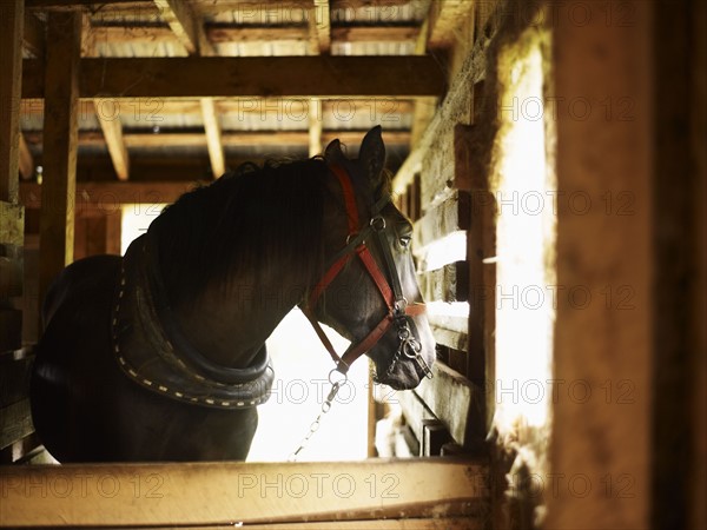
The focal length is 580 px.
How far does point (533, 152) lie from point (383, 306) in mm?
824

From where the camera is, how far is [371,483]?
1.42m

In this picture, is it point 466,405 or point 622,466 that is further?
point 466,405

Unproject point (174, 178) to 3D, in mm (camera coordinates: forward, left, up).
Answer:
(6723, 2059, 999)

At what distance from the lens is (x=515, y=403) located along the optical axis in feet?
4.24

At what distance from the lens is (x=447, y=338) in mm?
2455

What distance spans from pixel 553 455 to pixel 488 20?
4.73 feet

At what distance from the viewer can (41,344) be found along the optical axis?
224cm

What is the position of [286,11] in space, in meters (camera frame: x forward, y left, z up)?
(4.38, 0.50, 1.91)

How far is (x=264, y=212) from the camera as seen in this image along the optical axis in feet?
6.12

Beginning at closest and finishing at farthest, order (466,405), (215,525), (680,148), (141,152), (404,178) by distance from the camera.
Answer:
1. (680,148)
2. (215,525)
3. (466,405)
4. (404,178)
5. (141,152)

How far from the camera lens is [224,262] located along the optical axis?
6.13ft

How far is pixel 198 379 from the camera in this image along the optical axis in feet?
5.96

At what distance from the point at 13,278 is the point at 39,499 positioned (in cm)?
120

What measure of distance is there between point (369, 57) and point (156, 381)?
269cm

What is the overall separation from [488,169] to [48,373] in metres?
1.68

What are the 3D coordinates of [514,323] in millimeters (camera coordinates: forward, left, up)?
(1353, -373, -135)

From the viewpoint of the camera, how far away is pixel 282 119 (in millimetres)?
6137

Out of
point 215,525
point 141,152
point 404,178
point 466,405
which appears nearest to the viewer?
point 215,525

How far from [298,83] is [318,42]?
0.41m

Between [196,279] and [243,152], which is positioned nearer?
[196,279]

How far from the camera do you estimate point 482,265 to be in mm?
1632

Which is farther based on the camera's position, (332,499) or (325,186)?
(325,186)
